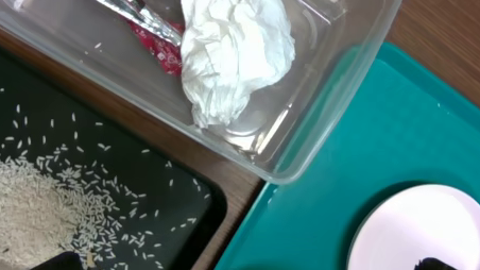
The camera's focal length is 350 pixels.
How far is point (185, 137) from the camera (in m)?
0.34
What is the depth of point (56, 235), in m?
0.32
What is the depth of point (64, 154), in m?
0.32
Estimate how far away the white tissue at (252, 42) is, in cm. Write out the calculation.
Physical span ≈ 9.9 cm
Edge pixels: (183, 42), (293, 42)
Span in the image = 293 - 183 = 110 px
Depth = focal length * physical span / span in the image = 350 * 9.9 / 110 = 31.5 cm
